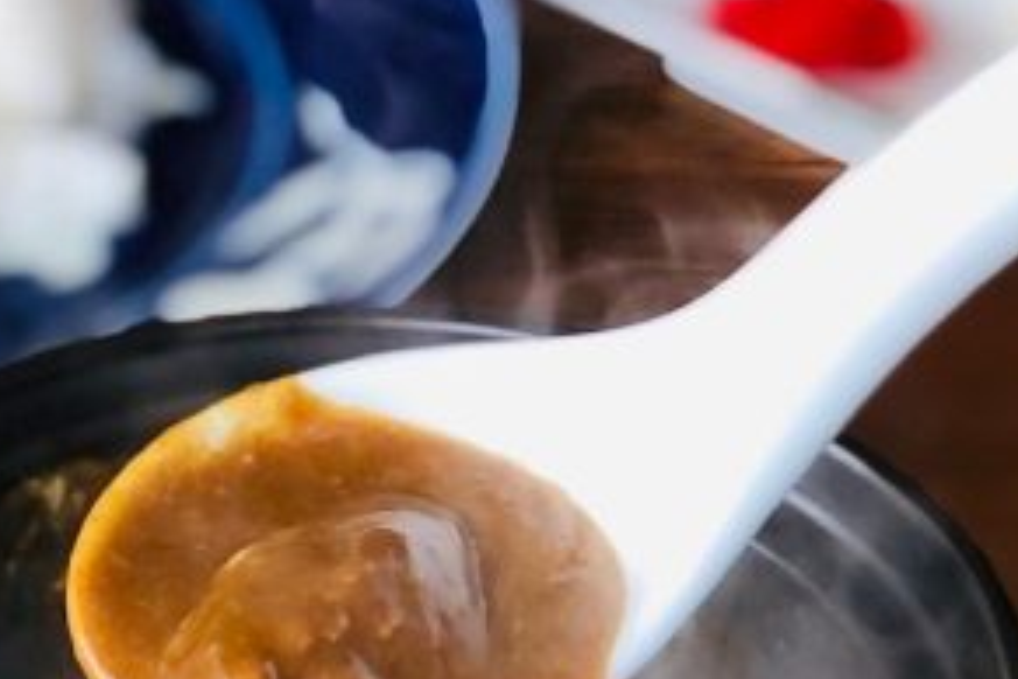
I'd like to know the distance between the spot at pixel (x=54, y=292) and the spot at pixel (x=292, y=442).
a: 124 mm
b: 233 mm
b: 233 mm
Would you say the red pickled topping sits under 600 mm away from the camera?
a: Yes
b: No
b: No
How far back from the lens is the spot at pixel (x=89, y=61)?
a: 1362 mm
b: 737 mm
b: 737 mm
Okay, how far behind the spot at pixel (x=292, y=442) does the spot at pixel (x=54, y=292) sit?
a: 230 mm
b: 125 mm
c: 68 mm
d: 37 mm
a: 230 mm
